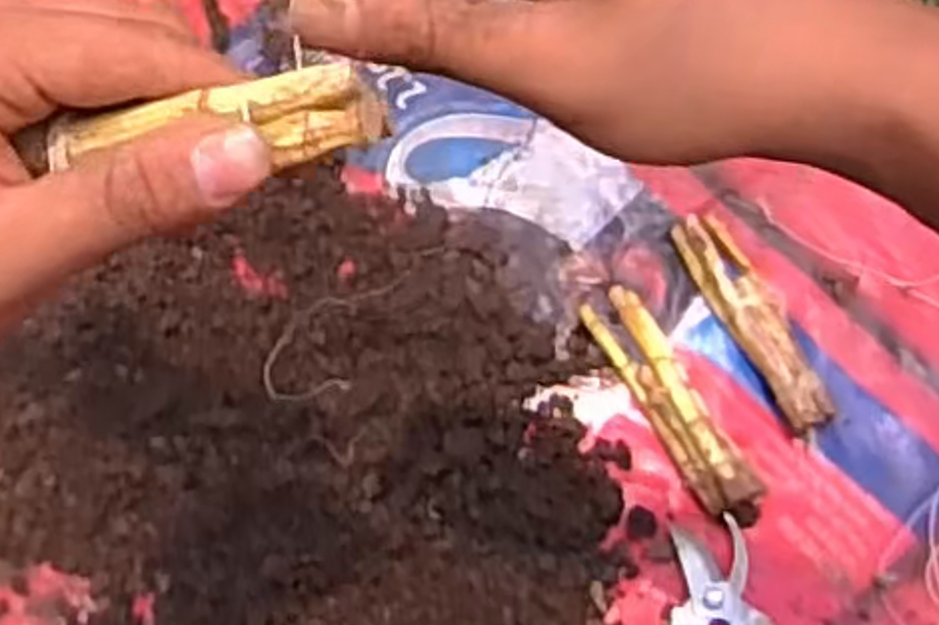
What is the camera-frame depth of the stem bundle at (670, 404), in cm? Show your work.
Edge pixels: (605, 293), (753, 522)
Actual size parallel to the image plane ~ 15.7 cm
Size in the image = sqrt((753 - 605)**2 + (522 - 293)**2) = 273 px
Focal length ~ 1270 px
Depth = focal length * actual size / size in the image = 1270 * 15.7 / 273 = 73.0 cm
